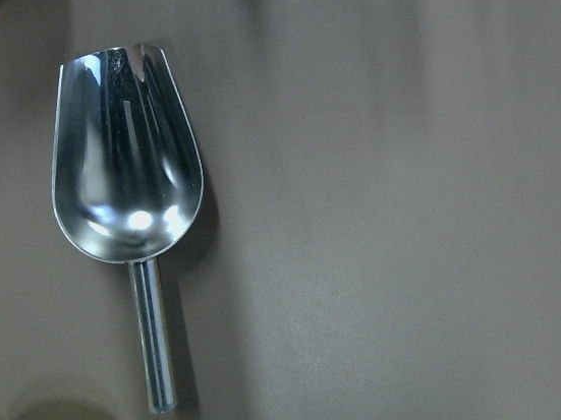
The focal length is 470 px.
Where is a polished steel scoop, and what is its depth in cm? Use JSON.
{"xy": [127, 177], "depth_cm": 31.3}
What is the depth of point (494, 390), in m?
0.35
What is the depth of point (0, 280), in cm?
34.8
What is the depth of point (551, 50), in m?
0.33
